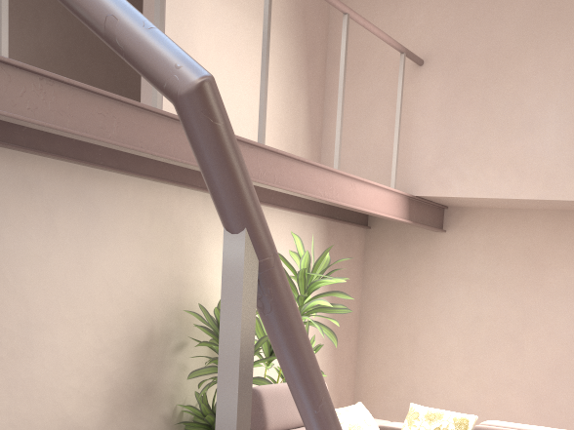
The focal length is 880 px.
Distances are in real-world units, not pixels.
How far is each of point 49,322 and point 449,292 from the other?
12.0ft

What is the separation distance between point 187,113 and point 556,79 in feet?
19.1

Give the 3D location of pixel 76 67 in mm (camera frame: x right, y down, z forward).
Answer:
(-1580, -1060, 7541)

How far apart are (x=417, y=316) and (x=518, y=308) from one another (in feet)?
2.92

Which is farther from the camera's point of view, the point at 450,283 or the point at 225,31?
the point at 450,283

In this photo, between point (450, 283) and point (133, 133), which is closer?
point (133, 133)

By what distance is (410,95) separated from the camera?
696cm

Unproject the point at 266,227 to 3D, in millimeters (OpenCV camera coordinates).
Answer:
(-24, 16, 1071)

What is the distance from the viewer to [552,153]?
6.35m

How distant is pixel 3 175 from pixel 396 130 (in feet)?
9.86

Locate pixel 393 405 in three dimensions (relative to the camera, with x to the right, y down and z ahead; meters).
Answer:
(0.90, 1.60, 7.49)

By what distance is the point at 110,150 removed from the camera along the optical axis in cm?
511

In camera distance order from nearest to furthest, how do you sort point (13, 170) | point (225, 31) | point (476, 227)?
point (13, 170)
point (225, 31)
point (476, 227)

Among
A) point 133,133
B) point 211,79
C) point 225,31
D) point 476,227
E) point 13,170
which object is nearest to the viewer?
point 211,79

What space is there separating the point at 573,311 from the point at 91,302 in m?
3.76

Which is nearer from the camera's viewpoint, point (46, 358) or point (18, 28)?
point (46, 358)

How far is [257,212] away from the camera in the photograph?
105 centimetres

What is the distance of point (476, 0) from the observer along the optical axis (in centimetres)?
677

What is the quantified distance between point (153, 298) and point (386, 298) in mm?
2758

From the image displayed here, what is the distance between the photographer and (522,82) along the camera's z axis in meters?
6.53

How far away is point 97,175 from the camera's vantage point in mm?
5045

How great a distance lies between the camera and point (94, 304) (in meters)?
4.99

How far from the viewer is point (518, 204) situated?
677cm
